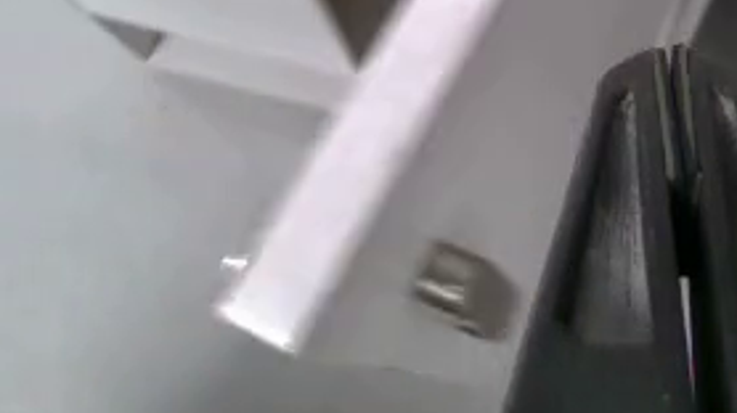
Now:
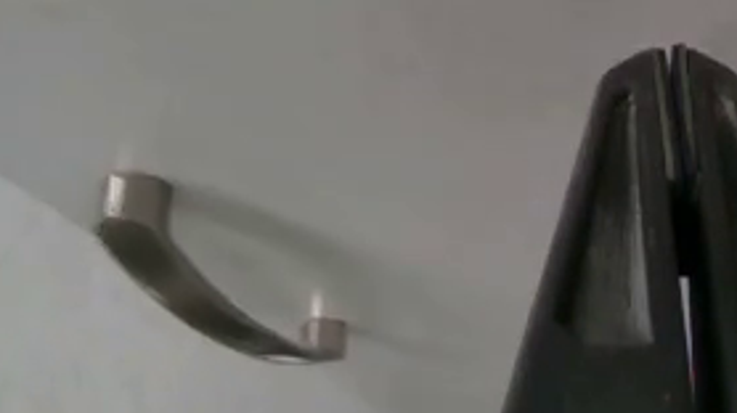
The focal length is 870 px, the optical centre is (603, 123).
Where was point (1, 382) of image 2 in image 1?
out of view
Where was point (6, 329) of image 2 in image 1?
out of view
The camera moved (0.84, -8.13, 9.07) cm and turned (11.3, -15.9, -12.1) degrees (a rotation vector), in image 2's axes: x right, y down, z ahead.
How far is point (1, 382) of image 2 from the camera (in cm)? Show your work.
In image 1: out of view, so can't triangulate
Depth by eye ~ 97.3 cm
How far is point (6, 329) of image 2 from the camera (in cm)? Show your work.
In image 1: out of view, so can't triangulate
Depth by eye ~ 99.1 cm
